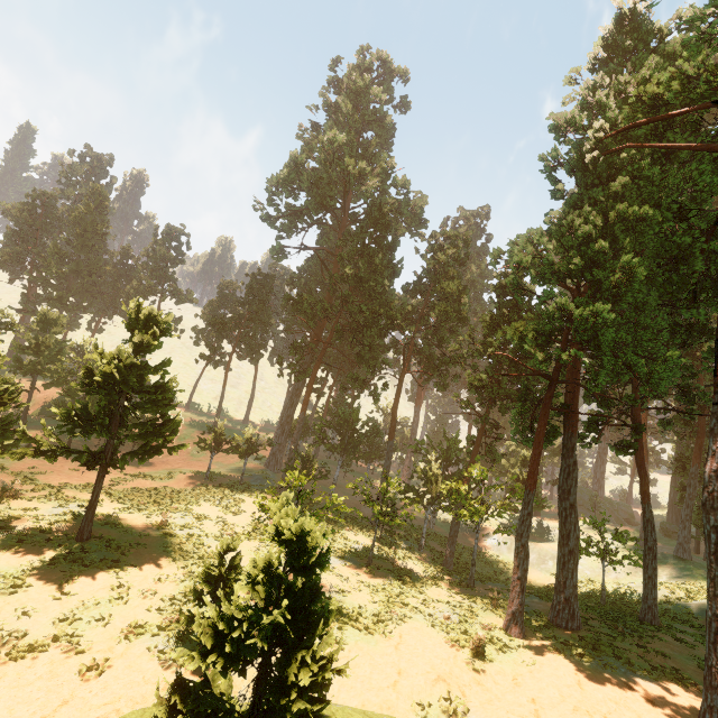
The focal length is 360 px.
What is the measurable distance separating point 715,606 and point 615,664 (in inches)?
213

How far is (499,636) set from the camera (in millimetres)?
15289

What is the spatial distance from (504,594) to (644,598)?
7.03 metres

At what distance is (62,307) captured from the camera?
57.9 m

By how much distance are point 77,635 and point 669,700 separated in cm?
1970

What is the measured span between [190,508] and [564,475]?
2254cm

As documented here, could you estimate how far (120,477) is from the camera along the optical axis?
1180 inches

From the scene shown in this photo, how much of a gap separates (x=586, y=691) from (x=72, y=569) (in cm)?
1971

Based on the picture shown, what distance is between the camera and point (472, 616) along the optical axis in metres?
16.7

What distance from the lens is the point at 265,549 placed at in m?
20.3

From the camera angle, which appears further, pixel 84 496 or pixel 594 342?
pixel 84 496

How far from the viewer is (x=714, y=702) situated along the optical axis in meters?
10.3

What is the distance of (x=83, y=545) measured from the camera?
53.0 feet

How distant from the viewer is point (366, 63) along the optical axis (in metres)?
44.6

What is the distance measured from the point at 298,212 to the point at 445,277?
67.8ft

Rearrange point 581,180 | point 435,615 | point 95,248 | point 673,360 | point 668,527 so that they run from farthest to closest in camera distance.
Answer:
point 95,248
point 668,527
point 581,180
point 435,615
point 673,360

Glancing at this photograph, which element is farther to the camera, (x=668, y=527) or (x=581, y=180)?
(x=668, y=527)

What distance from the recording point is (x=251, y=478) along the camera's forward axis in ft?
113

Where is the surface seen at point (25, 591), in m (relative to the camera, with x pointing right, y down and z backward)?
(-12.01, 8.38, -12.92)

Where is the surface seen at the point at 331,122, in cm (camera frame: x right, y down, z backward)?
(-311, -2674, -4066)

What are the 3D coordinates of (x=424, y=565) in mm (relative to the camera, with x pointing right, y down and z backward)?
(4567, 14405, -24984)

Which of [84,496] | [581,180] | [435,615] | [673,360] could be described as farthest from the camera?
[84,496]

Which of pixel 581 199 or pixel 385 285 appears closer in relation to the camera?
pixel 581 199
